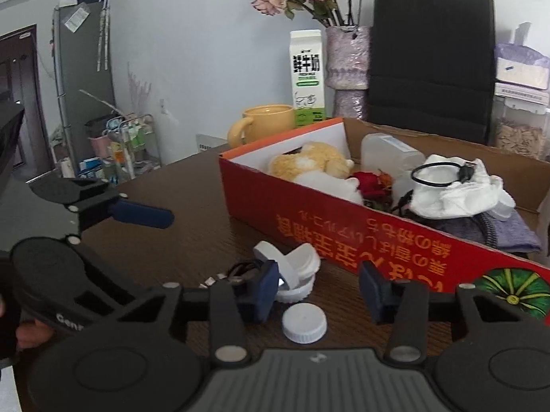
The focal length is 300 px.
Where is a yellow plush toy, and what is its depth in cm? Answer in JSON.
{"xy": [317, 155], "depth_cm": 32.7}
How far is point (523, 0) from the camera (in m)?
0.39
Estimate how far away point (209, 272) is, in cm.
24.0
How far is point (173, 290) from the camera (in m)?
0.08
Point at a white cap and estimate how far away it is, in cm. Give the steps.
Pixel: (304, 320)
Opposite edges: (282, 323), (327, 323)
Apparent size = 327 - 282 = 45 px
Physical size ~ 2.9 cm
Distance = focal length * physical size / apparent size = 300 * 2.9 / 45 = 19.3 cm
